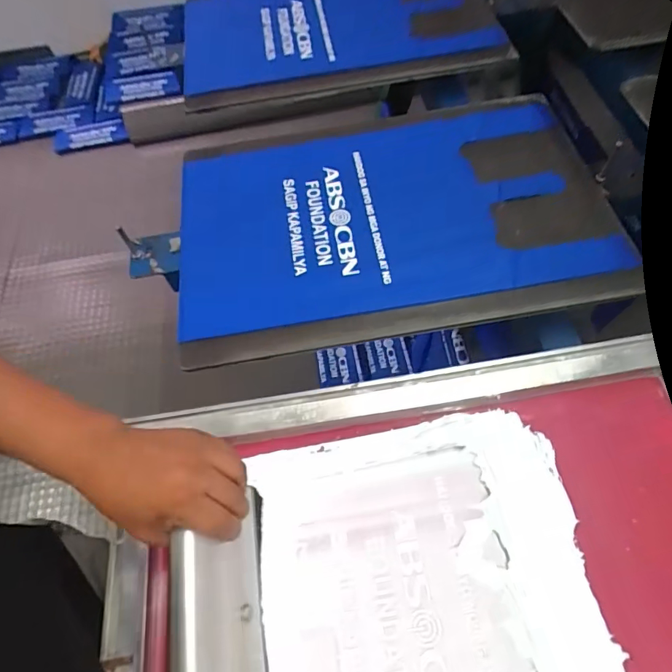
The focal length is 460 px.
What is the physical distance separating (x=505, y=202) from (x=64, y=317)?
1.595 metres

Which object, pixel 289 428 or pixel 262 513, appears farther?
pixel 289 428

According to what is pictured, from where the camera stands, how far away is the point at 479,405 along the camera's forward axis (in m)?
0.507

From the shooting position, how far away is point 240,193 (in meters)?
0.702

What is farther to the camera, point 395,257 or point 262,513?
point 395,257

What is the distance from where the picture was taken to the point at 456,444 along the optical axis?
489 mm

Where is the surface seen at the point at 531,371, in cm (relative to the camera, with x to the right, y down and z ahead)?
(21.2, 3.9, 50.1)

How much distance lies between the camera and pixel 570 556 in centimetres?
43.5

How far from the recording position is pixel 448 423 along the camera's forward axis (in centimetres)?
49.8

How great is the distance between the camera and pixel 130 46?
2.114 metres

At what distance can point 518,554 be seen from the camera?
17.16 inches

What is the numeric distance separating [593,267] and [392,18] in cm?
67.7

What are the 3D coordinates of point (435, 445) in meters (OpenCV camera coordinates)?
(0.106, 0.116, 0.490)

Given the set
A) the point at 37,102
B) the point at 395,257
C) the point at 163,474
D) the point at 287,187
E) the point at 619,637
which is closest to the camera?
the point at 163,474

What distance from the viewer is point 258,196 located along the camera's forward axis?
0.694m

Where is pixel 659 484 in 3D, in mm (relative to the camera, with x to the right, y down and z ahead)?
(313, 143, 444)

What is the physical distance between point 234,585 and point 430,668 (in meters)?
0.187

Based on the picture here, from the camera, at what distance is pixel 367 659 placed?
409mm

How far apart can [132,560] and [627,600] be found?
1.515ft

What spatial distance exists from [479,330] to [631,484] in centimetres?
47.1

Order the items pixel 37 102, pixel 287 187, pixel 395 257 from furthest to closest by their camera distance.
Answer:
pixel 37 102 → pixel 287 187 → pixel 395 257

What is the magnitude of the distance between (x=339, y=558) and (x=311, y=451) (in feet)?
0.361

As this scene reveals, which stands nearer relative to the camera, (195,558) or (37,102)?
(195,558)
